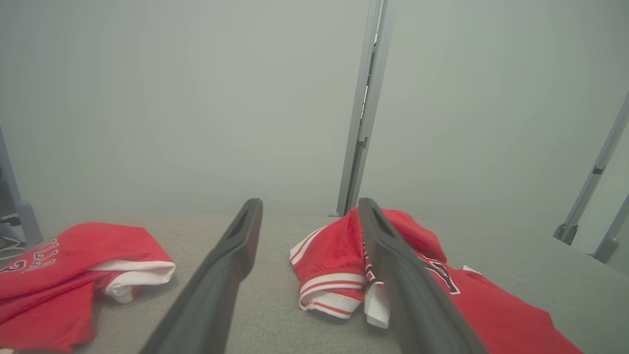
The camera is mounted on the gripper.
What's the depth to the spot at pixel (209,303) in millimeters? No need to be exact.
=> Roughly 60 mm from the viewpoint.
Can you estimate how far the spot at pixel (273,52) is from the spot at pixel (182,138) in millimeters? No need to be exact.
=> roughly 340 mm
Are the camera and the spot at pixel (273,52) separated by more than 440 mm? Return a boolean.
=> True
